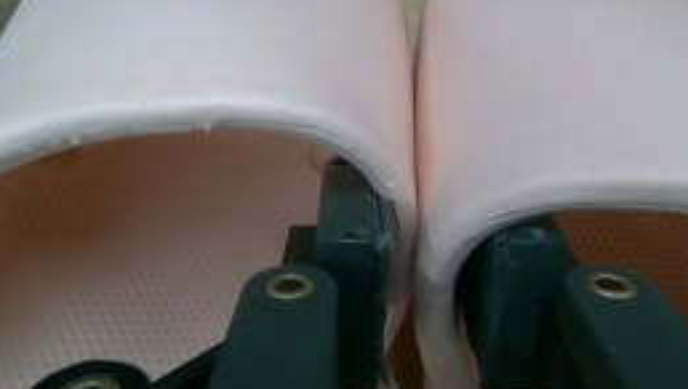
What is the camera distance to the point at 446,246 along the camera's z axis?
3.25 inches

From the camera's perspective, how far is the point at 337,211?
82mm

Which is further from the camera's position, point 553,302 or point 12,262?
point 12,262

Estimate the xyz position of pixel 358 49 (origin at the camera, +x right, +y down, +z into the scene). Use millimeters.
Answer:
(3, -25, 98)

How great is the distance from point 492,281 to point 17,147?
6.7 cm

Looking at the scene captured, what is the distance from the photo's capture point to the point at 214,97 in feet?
0.270

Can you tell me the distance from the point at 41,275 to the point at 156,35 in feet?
0.292

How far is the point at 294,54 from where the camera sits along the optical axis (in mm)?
91

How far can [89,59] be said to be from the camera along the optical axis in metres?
0.087

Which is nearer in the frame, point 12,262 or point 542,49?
point 542,49

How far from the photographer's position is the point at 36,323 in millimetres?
143

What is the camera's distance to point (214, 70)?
0.085 metres

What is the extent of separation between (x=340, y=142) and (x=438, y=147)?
0.059ft

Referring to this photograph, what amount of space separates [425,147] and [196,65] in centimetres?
3.9

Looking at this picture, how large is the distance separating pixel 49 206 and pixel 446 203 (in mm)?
110

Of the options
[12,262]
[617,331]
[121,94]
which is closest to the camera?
[617,331]

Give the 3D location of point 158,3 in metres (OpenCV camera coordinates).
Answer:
(-0.030, -0.032, 0.095)

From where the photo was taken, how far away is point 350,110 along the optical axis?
87 mm

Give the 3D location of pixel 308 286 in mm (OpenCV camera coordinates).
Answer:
(-4, 11, 71)

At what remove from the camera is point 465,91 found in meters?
0.094

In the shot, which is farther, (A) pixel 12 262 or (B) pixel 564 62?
(A) pixel 12 262

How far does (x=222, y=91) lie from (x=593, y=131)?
0.169ft

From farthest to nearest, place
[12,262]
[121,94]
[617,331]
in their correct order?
1. [12,262]
2. [121,94]
3. [617,331]
